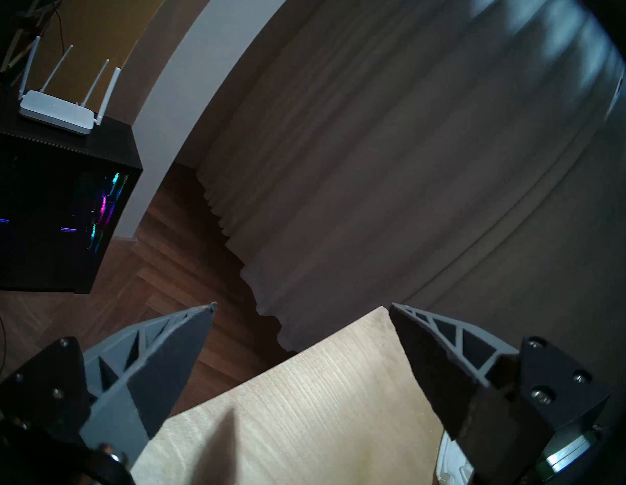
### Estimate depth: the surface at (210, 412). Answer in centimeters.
Close to 15.9 centimeters.

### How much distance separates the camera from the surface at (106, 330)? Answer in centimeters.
Estimated at 74.6 centimeters.

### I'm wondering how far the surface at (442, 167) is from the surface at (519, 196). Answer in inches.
It's about 12.7 inches.

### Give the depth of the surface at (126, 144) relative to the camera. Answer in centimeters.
60.3 centimeters, roughly.

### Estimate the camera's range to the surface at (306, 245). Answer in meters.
Close to 1.317 meters.

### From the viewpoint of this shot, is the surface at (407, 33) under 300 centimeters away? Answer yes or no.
Yes

